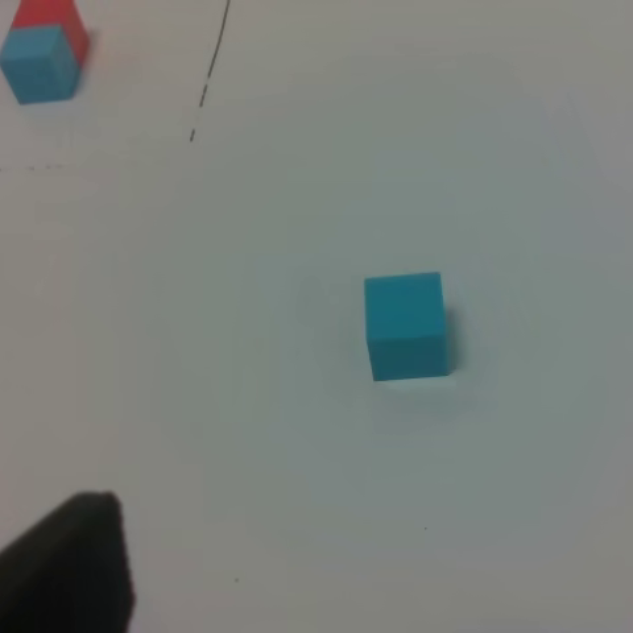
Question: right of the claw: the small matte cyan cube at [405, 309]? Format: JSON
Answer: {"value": true}

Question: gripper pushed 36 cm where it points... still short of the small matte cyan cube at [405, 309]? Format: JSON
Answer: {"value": false}

